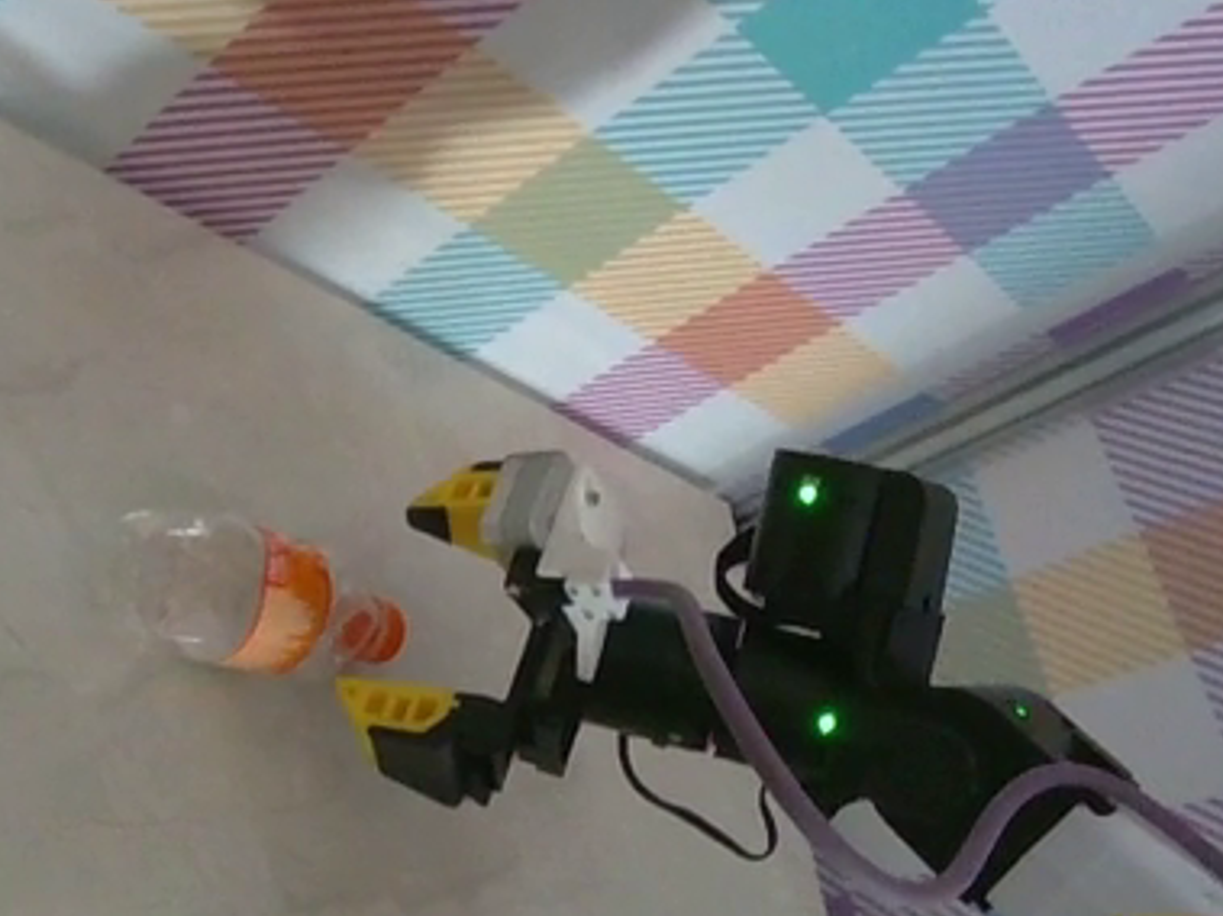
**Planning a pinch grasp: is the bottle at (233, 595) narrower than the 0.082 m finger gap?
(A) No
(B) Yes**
B

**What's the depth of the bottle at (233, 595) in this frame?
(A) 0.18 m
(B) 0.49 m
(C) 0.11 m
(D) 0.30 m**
B

